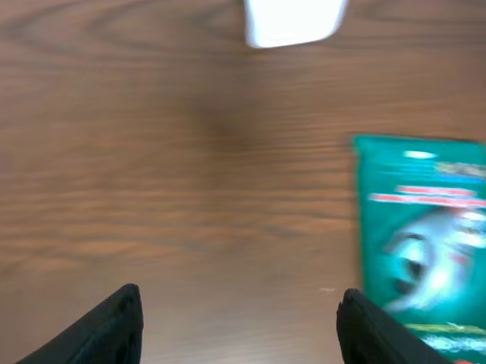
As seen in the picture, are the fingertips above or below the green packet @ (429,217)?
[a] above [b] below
[b]
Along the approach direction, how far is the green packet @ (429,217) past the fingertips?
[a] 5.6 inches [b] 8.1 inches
[b]
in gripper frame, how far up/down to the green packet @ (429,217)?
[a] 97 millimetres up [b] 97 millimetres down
[b]
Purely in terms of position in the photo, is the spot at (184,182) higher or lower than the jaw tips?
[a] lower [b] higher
[b]
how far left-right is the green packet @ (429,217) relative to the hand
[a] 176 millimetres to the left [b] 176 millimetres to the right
[b]
